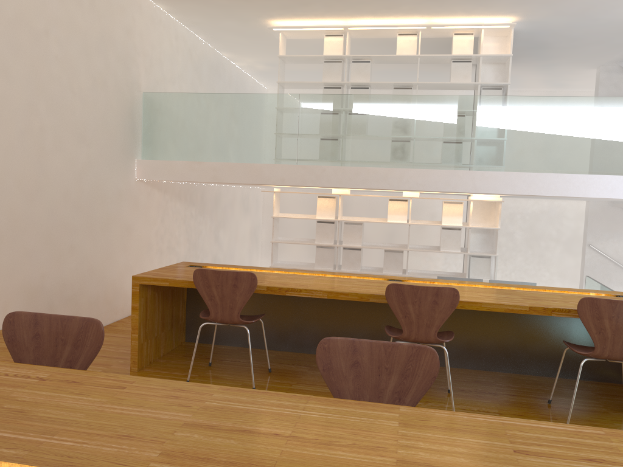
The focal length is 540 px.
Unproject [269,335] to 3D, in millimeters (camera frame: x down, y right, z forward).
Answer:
(751, -310, 3952)

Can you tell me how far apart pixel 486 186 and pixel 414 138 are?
2.91 ft

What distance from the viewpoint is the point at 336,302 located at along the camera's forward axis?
151 inches

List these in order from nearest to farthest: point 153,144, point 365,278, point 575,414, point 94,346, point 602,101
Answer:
point 94,346, point 575,414, point 365,278, point 602,101, point 153,144

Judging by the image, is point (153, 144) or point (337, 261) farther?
point (337, 261)

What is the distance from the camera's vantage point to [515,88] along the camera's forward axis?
33.3 feet

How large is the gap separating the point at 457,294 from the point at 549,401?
93 cm

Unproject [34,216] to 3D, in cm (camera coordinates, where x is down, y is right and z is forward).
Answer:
(-14, -231, 450)

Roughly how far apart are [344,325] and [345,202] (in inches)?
289

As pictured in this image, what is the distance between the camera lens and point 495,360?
3670mm

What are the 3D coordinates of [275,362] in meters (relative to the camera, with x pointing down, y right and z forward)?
(0.88, -0.25, 3.68)

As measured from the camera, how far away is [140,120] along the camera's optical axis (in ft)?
20.2

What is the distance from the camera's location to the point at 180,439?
119cm

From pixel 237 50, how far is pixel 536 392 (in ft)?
22.1

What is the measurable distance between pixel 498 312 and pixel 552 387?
22.0 inches

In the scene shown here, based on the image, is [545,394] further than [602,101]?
No

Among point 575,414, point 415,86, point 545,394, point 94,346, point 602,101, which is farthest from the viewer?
point 415,86

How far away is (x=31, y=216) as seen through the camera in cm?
447

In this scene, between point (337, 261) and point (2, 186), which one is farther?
point (337, 261)

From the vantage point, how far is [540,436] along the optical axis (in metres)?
1.28

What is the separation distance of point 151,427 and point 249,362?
96.4 inches

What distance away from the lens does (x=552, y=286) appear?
10429 millimetres

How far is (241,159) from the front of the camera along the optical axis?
5979mm
